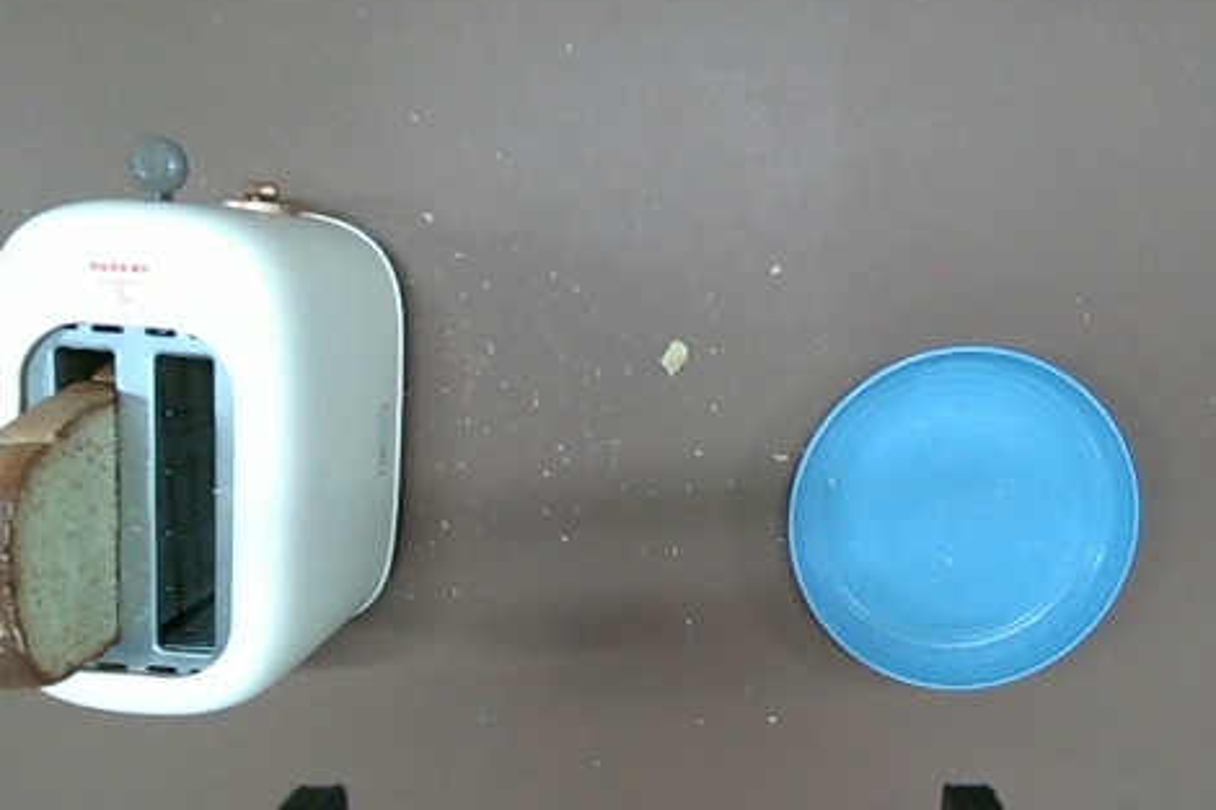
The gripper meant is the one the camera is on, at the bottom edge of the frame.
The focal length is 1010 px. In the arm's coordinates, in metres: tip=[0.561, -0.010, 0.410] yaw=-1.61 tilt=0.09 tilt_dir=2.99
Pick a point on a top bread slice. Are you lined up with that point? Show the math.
Top bread slice: at (34, 518)
Where the gripper would land: (702, 408)
Gap right in the picture ≈ -0.239 m
Gap up in the picture ≈ -0.002 m
Picture right, in the arm's axes = (cos(yaw), sin(yaw)) = (cos(-1.61), sin(-1.61)) = (-0.039, -0.999)
Picture up, in the arm's axes = (-sin(yaw), cos(yaw)) = (0.999, -0.039)
Move = gap right × picture right + gap up × picture up = -0.239 × (-0.039, -0.999) + (-0.002) × (0.999, -0.039) = (0.007, 0.239) m
Goal = tip + move = (0.561, -0.010) + (0.007, 0.239) = (0.568, 0.229) m
Length of the move = √(0.007² + 0.239²) = 0.239 m
Lined up (within 0.02 m)? 0.239 ≥ 0.02, so no
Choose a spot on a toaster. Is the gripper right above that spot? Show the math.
Toaster: at (247, 319)
Where the gripper would land: (702, 408)
Gap right in the picture ≈ -0.182 m
Gap up in the picture ≈ 0.065 m
Picture right, in the arm's axes = (cos(yaw), sin(yaw)) = (cos(-1.61), sin(-1.61)) = (-0.039, -0.999)
Picture up, in the arm's axes = (-sin(yaw), cos(yaw)) = (0.999, -0.039)
Move = gap right × picture right + gap up × picture up = -0.182 × (-0.039, -0.999) + 0.065 × (0.999, -0.039) = (0.072, 0.179) m
Goal = tip + move = (0.561, -0.010) + (0.072, 0.179) = (0.633, 0.169) m
Length of the move = √(0.072² + 0.179²) = 0.193 m
Lined up (within 0.02 m)? 0.193 ≥ 0.02, so no
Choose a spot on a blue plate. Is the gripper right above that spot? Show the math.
Blue plate: at (966, 500)
Where the gripper would land: (702, 408)
Gap right in the picture ≈ 0.151 m
Gap up in the picture ≈ -0.055 m
Picture right, in the arm's axes = (cos(yaw), sin(yaw)) = (cos(-1.61), sin(-1.61)) = (-0.039, -0.999)
Picture up, in the arm's axes = (-sin(yaw), cos(yaw)) = (0.999, -0.039)
Move = gap right × picture right + gap up × picture up = 0.151 × (-0.039, -0.999) + (-0.055) × (0.999, -0.039) = (-0.061, -0.149) m
Goal = tip + move = (0.561, -0.010) + (-0.061, -0.149) = (0.500, -0.159) m
Length of the move = √((-0.061)² + (-0.149)²) = 0.161 m
Lined up (within 0.02 m)? 0.161 ≥ 0.02, so no
